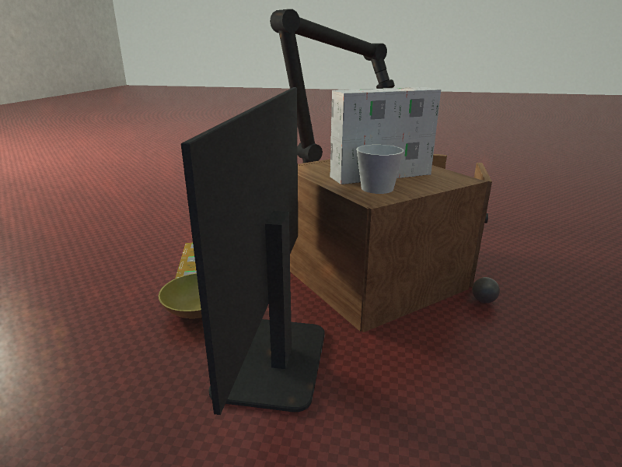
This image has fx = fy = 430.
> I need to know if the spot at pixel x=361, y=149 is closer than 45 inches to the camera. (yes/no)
Yes.
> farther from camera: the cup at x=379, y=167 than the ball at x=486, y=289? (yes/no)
No.
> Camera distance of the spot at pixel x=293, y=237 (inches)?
Depth: 34.6 inches.
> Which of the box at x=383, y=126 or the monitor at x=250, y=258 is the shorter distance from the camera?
The monitor is closer.
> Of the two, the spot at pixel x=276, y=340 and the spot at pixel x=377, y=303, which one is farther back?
Looks like the spot at pixel x=377, y=303.
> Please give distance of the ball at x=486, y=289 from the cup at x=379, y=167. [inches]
Roughly 14.6 inches.
